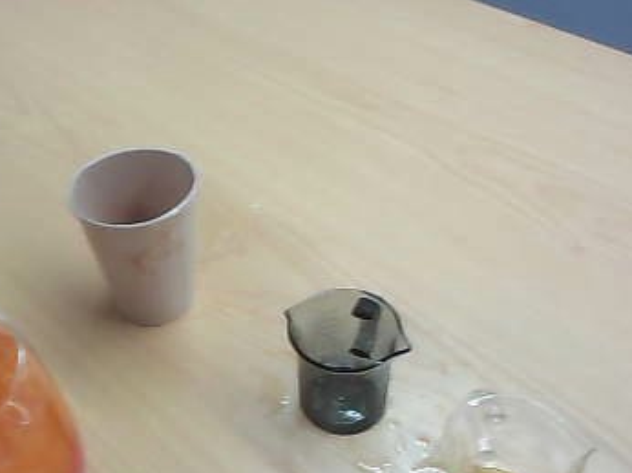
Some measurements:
The real-world width of the paper cup at (134, 199) is close to 6.2 centimetres.
Lengthwise, the paper cup at (134, 199) comes in at around 10.5 centimetres.
Looking through the camera, the paper cup at (134, 199) is about 51.4 centimetres away.
